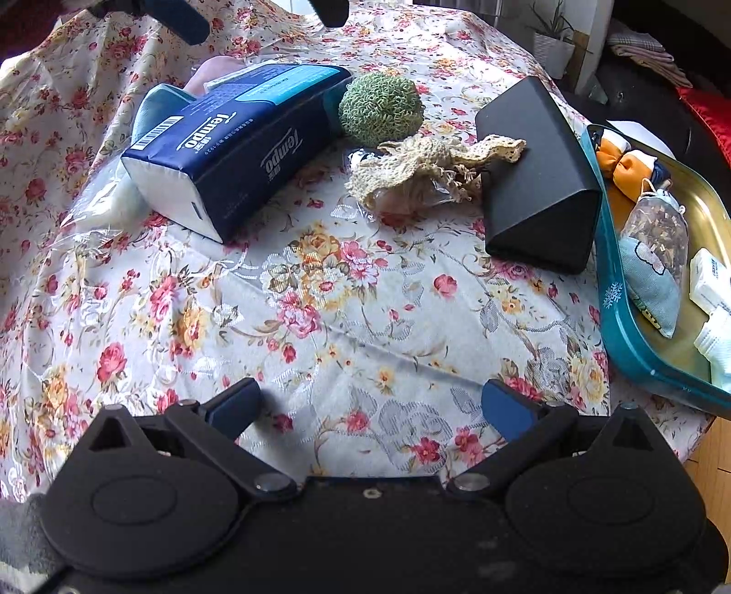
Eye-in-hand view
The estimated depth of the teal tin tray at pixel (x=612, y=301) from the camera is 15.9cm.
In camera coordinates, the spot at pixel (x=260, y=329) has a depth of 15.5cm.
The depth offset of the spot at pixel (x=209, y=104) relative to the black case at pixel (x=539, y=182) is 2.6cm.
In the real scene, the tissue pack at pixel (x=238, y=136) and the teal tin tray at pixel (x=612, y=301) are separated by 22.7cm, point to point.
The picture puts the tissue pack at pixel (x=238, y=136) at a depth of 15.9cm.
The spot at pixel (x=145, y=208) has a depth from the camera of 20.4cm.
